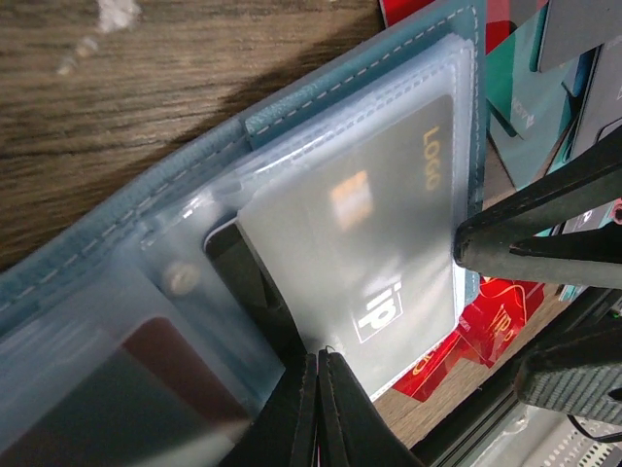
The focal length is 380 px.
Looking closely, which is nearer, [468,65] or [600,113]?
[468,65]

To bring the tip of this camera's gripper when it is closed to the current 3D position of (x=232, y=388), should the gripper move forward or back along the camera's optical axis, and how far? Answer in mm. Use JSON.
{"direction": "back", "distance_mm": 19}

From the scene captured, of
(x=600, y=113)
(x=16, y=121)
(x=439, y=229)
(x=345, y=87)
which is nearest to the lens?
(x=16, y=121)

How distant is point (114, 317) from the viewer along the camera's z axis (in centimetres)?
5.4

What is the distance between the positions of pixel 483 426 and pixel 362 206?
0.923 feet

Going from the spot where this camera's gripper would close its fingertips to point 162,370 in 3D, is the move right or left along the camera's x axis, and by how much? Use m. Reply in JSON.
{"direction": "left", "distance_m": 0.026}

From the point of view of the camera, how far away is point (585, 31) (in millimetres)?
114

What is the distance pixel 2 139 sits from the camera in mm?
44

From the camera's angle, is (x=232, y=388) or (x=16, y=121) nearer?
(x=16, y=121)

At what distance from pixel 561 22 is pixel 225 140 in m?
0.103

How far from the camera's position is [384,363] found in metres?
0.114

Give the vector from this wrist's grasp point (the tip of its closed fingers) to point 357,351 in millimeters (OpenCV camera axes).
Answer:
(11, -4, 7)

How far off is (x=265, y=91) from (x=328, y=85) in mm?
11

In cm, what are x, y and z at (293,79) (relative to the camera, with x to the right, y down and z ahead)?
(-0.4, -2.7, 6.4)

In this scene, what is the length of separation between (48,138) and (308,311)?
2.20 inches

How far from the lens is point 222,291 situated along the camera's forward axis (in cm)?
6.7

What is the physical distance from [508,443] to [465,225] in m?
0.382

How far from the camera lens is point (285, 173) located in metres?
0.062

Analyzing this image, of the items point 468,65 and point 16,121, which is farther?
point 468,65

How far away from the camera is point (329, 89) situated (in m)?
0.065

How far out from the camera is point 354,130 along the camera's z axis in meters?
0.066

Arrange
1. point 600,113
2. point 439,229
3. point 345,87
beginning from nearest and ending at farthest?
point 345,87, point 439,229, point 600,113

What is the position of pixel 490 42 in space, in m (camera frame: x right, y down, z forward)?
(0.041, -0.046, 0.089)

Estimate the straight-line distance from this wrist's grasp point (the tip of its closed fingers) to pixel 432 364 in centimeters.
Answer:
8.4

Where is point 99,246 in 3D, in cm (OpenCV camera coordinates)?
(-3.0, 0.1, 5.2)

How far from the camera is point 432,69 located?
7.0 centimetres
